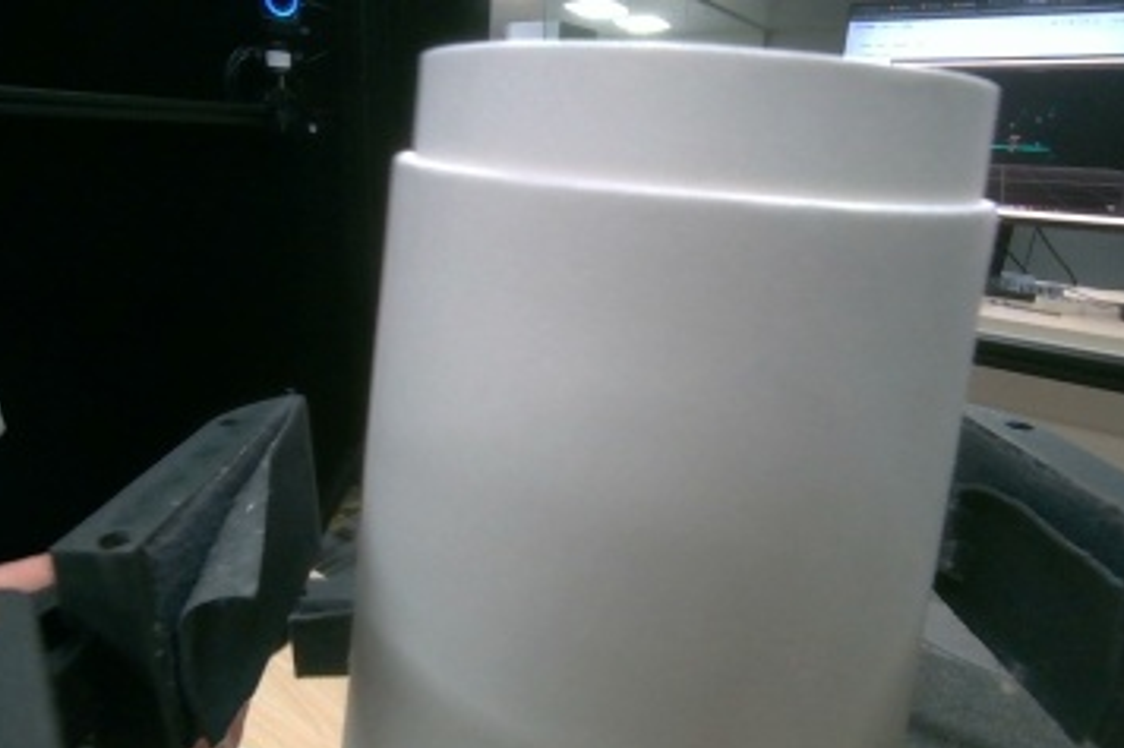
**Ignore everything else; how wide is the top cup at (x=705, y=127)?**
~1.1 cm

**What would a ruler say the top cup at (x=705, y=127) is, lengthwise?**
~5.6 cm

**What distance is the top cup at (x=705, y=127) from the camera at?**
~5.7 cm

